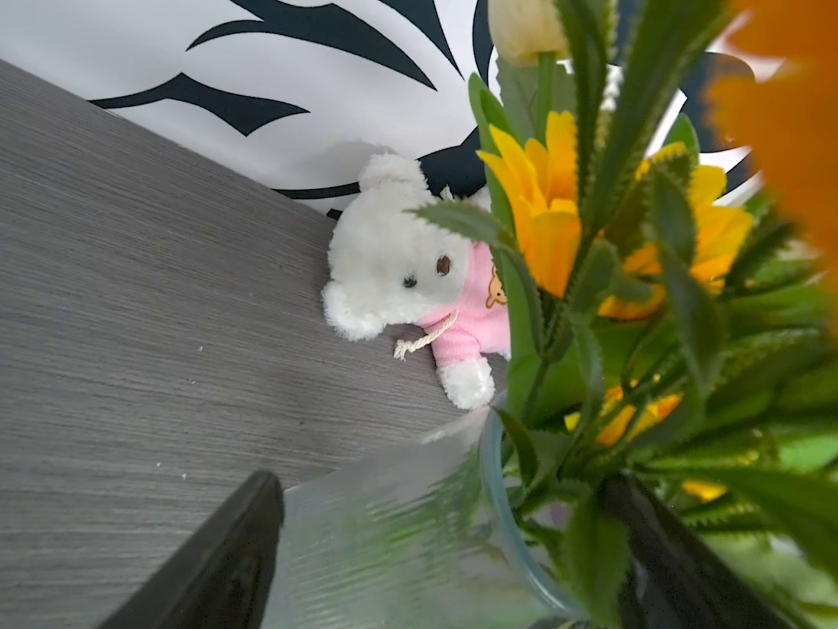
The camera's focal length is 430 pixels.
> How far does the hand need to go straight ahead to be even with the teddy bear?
roughly 23.7 cm
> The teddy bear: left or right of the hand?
left
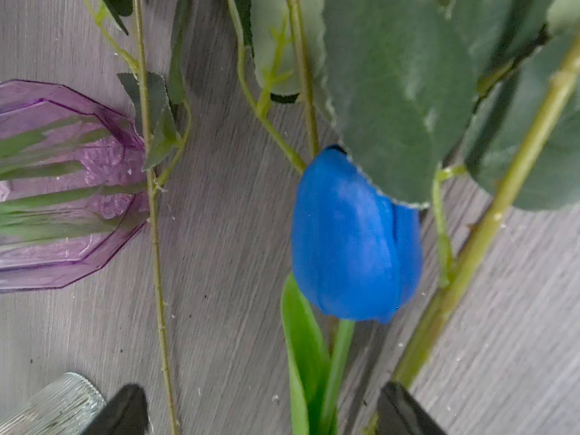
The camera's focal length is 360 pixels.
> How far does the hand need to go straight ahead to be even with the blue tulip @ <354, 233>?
roughly 0.9 cm
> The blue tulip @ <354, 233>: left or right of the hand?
right
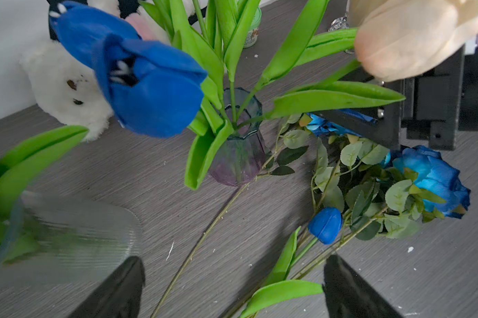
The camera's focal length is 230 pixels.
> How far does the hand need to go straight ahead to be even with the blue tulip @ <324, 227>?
roughly 14.7 cm
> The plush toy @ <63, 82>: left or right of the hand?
left
